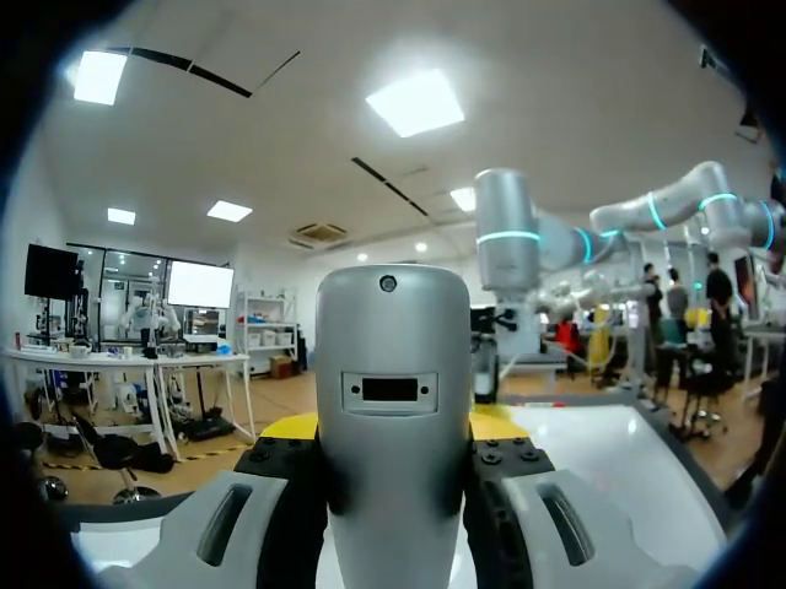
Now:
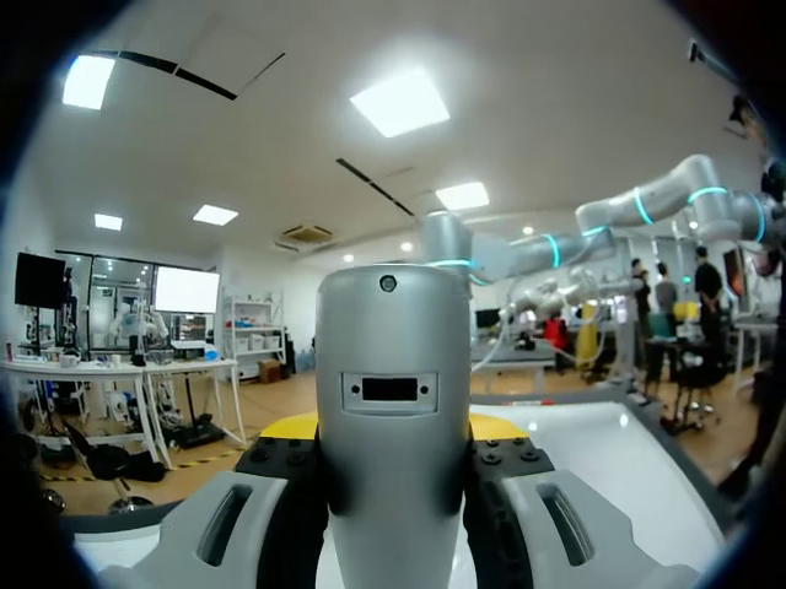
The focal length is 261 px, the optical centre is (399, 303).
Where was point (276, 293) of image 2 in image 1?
[290, 290]
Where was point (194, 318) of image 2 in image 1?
[207, 312]
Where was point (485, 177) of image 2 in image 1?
hidden
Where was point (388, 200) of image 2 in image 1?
[403, 200]
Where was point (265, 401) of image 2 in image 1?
[276, 397]
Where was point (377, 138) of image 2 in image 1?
[393, 137]
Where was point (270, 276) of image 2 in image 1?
[284, 273]
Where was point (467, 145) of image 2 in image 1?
[482, 146]
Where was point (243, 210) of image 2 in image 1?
[258, 207]
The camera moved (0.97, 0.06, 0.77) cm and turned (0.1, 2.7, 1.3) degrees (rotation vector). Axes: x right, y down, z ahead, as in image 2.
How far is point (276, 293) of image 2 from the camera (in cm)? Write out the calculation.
Same point in image 1: (290, 290)
Lens distortion: too large to triangulate
Depth by eye ≈ 487.8 cm
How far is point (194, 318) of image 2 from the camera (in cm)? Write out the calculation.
Same point in image 1: (207, 312)
Lens distortion: too large to triangulate
Depth by eye ≈ 170.1 cm
